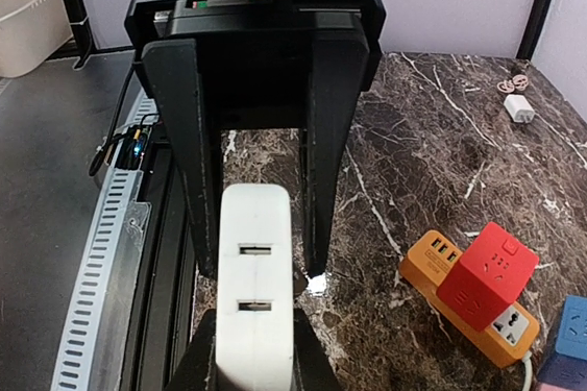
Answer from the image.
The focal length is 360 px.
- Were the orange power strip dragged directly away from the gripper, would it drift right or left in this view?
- Right.
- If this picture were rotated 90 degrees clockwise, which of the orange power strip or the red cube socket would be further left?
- The orange power strip.
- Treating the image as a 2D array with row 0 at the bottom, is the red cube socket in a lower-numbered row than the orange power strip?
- No.
